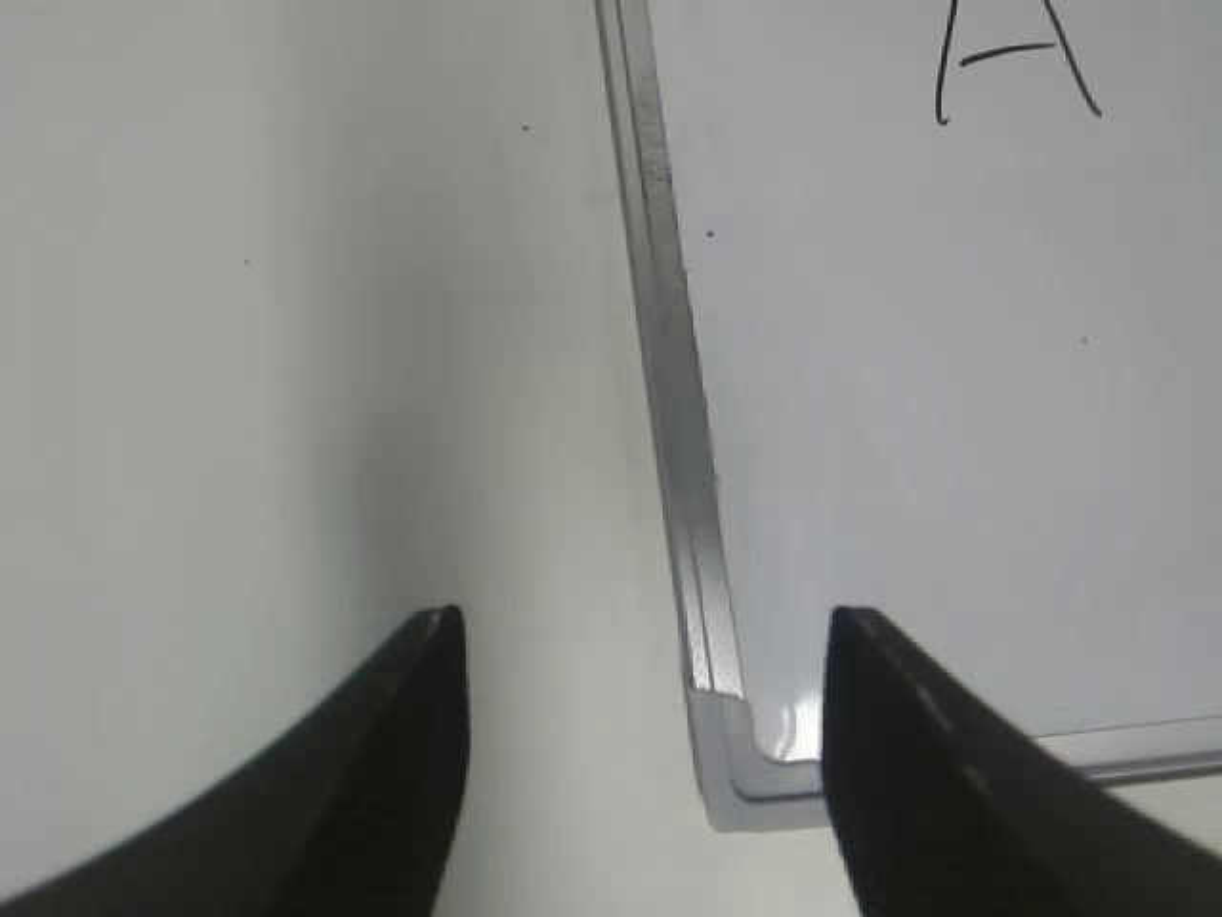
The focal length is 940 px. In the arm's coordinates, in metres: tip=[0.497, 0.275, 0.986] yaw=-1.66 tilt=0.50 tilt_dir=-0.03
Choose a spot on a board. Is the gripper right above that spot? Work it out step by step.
Board: at (879, 421)
Spot straight below the gripper: (639, 607)
Offset right in the image ≈ 0.084 m
Offset up in the image ≈ 0.065 m
Image right, in the arm's axes = (cos(yaw), sin(yaw)) = (cos(-1.66), sin(-1.66)) = (-0.089, -0.996)
Image up, in the arm's axes = (-sin(yaw), cos(yaw)) = (0.996, -0.089)
Move = offset right × image right + offset up × image up = 0.084 × (-0.089, -0.996) + 0.065 × (0.996, -0.089) = (0.057, -0.089) m
Goal = tip + move = (0.497, 0.275) + (0.057, -0.089) = (0.554, 0.186) m
Distance to move = √(0.057² + (-0.089)²) = 0.106 m
Lined up (within 0.02 m)? 0.106 ≥ 0.02, so no
